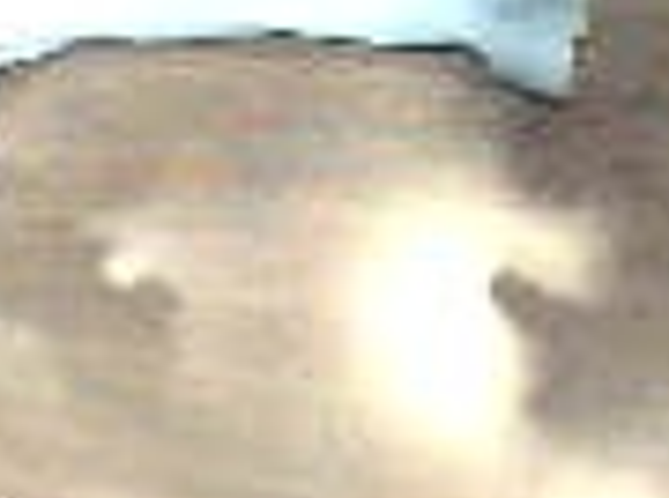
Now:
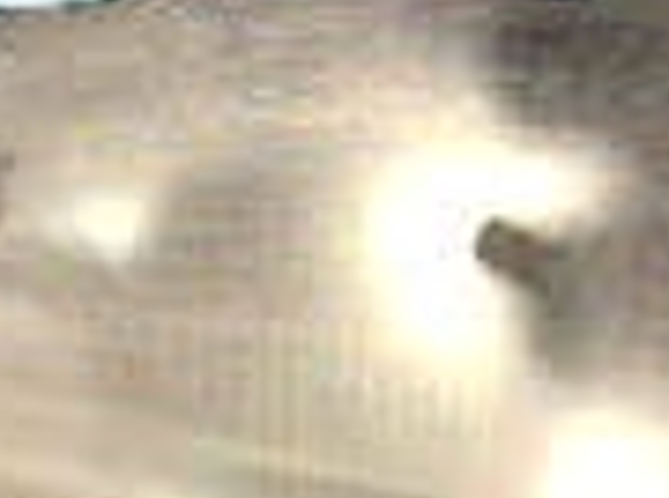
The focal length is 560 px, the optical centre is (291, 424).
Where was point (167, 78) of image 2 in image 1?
[190, 138]
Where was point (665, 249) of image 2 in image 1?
[656, 297]
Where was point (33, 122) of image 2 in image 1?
[63, 176]
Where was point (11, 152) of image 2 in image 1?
[40, 203]
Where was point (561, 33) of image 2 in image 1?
[551, 105]
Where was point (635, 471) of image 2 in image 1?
out of view
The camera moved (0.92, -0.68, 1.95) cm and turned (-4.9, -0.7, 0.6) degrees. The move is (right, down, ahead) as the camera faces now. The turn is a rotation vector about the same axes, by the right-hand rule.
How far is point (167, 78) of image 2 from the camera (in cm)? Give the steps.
In image 1: (190, 138)
Lens distortion: too large to triangulate
Depth: about 21.2 cm
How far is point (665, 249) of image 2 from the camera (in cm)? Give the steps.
In image 1: (656, 297)
Lens distortion: too large to triangulate
Depth: about 16.9 cm
